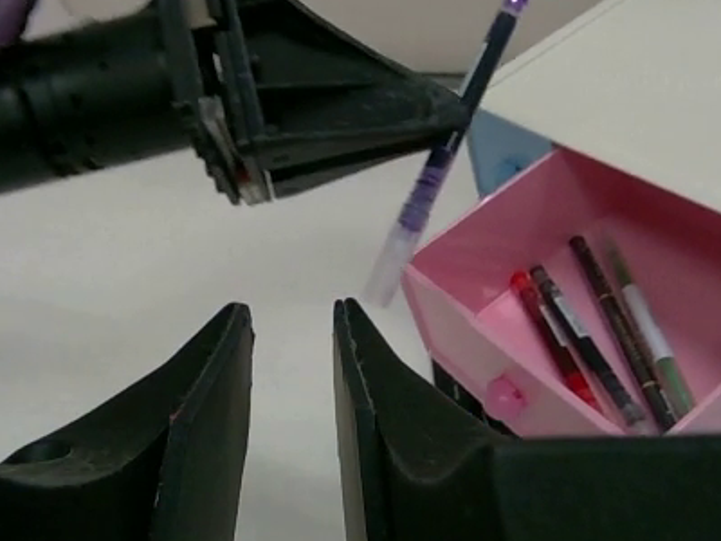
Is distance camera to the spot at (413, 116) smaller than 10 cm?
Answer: no
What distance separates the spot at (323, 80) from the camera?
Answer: 25.5 cm
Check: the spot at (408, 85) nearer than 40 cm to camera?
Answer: yes
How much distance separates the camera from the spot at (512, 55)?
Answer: 72.0 cm
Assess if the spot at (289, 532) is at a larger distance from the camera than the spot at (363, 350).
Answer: yes
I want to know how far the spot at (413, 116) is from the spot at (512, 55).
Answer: 50.8 cm
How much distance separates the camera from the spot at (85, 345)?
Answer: 60.6 cm
